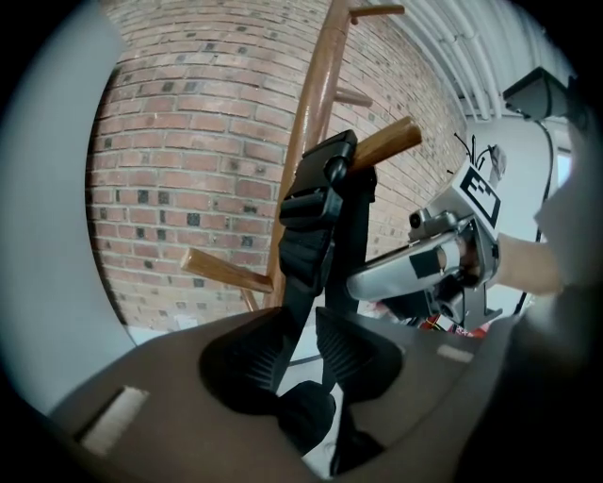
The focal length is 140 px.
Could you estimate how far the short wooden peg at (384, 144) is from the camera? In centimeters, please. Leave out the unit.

6.5

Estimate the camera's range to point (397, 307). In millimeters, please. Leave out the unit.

125

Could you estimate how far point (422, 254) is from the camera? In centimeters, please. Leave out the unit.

8.5

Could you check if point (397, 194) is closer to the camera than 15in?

no

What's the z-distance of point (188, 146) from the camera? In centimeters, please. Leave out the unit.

29.9

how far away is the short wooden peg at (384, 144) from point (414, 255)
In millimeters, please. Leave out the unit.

78

